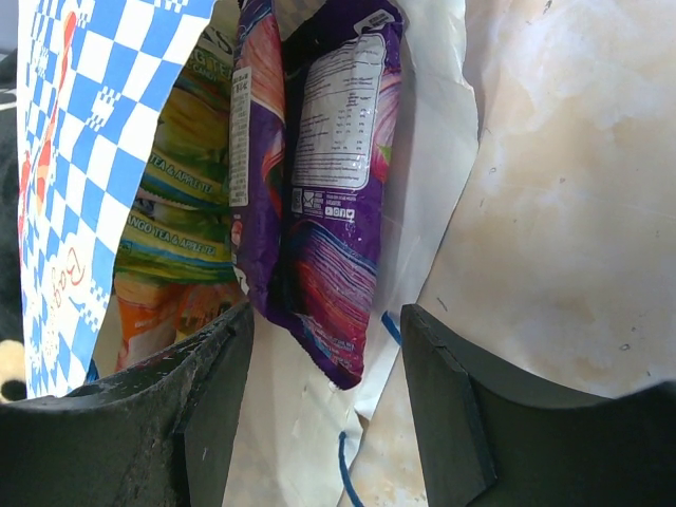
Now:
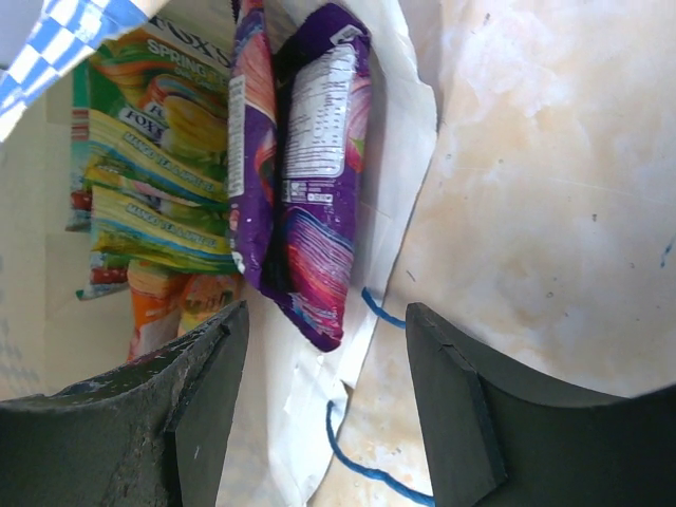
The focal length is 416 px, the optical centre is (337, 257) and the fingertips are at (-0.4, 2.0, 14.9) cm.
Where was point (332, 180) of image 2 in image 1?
[355, 193]
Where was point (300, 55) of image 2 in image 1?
[315, 43]
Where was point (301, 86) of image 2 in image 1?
[317, 80]
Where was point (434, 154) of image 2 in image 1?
[475, 167]
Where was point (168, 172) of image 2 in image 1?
[162, 173]
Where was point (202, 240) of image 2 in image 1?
[199, 247]
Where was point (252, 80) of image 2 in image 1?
[260, 73]
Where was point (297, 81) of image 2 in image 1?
[311, 74]
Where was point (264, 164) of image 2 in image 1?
[272, 170]
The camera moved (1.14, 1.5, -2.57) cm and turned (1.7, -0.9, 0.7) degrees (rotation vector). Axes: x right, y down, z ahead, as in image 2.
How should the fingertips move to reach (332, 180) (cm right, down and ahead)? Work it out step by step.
In image 1: (355, 193)
Lens distortion: small
With the camera's turn undone = (355, 193) rotated by (-1.7, 0.9, -0.7) degrees = (361, 205)
Parallax in x = 361 - 332 = 29 px
Pixels from centre = 361 - 337 = 24 px
Depth = (focal length * move right - pixels from centre * move ahead) / parallax = (416 * 1.14 - 24 * (-2.57)) / 29 = (474.24 - (-61.68)) / 29 = 535.92 / 29 = 18.5 cm
Right of the camera = (x - centre x) * depth / focal length = (332 - 337) * 18.5 / 416 = -0.2 cm
Down from the camera = (y - centre y) * depth / focal length = (180 - 257) * 18.5 / 416 = -3.4 cm
Offset = (right, down, depth) - fingertips = (-0.2, -3.4, 18.5) - (-0.4, 2.0, 14.9) = (0.2, -5.4, 3.6) cm
Between the fingers? no
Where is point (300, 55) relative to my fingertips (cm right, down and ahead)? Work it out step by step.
In image 1: (315, 43)
Lens distortion: small
With the camera's turn undone = (315, 43) rotated by (-1.7, 0.9, -0.7) degrees = (319, 59)
Parallax in x = 319 - 300 = 19 px
Pixels from centre = 319 - 337 = -18 px
Depth = (focal length * move right - pixels from centre * move ahead) / parallax = (416 * 1.14 - (-18) * (-2.57)) / 19 = (474.24 - 46.26) / 19 = 427.98 / 19 = 22.5 cm
Right of the camera = (x - centre x) * depth / focal length = (300 - 337) * 22.5 / 416 = -2.0 cm
Down from the camera = (y - centre y) * depth / focal length = (55 - 257) * 22.5 / 416 = -10.9 cm
Offset = (right, down, depth) - fingertips = (-2.0, -10.9, 22.5) - (-0.4, 2.0, 14.9) = (-1.6, -12.9, 7.6) cm
Between the fingers? no
